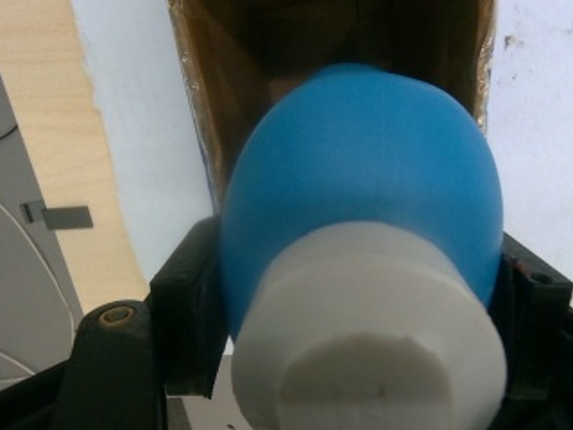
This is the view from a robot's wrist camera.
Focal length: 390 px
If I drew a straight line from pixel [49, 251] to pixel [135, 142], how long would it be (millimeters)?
996 millimeters.
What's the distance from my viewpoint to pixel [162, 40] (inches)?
11.4 inches.
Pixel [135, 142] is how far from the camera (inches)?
12.7 inches.
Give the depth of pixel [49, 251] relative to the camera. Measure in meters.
1.135 meters.
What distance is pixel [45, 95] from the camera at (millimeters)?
325 millimeters.
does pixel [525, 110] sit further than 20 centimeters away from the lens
Yes.
